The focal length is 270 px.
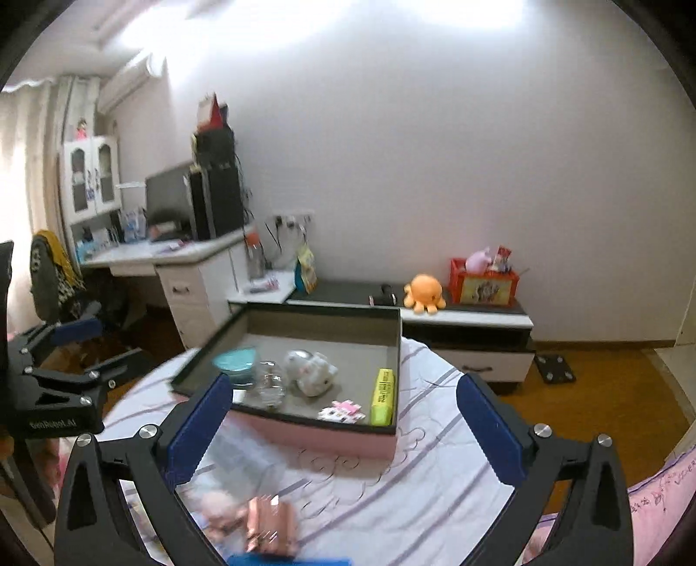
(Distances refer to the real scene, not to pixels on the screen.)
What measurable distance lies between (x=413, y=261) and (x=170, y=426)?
1.393 meters

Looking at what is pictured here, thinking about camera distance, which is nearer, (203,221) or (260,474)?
(260,474)

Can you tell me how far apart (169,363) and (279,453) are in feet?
0.922

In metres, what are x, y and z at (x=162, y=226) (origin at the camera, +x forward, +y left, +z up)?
(1.564, 1.290, 0.516)

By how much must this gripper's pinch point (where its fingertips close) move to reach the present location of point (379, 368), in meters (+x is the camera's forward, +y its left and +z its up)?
(0.255, -0.054, -0.066)

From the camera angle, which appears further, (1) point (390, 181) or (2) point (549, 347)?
(2) point (549, 347)

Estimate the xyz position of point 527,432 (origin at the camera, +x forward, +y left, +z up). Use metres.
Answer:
(0.061, -0.058, -0.042)

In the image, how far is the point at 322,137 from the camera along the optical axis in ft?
3.903

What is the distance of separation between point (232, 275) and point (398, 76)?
4.359 ft

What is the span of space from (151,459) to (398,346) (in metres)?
0.328

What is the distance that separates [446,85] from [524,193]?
2.221 ft

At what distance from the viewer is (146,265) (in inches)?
43.54

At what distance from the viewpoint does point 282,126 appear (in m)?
1.198

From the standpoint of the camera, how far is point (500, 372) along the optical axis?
3.581 ft

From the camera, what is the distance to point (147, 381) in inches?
13.66

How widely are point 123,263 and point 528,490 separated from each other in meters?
1.721

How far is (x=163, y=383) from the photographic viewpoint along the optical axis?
34.7 centimetres

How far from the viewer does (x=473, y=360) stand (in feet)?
3.598

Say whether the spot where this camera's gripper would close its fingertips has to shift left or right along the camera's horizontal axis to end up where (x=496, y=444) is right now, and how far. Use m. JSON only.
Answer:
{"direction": "right", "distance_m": 0.050}

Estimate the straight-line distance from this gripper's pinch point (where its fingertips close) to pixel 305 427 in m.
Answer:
0.151

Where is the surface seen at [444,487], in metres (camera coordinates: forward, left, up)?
(0.203, -0.102, -0.187)

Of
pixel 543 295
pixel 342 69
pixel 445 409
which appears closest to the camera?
pixel 445 409

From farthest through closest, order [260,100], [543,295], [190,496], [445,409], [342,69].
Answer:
1. [543,295]
2. [260,100]
3. [342,69]
4. [445,409]
5. [190,496]

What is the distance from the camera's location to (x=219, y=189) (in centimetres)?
116.8

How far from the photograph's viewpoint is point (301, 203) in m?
1.370

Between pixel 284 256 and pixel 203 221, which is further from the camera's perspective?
pixel 284 256

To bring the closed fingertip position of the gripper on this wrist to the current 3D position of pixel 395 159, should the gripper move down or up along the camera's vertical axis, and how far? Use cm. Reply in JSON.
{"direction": "up", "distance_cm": 71.6}
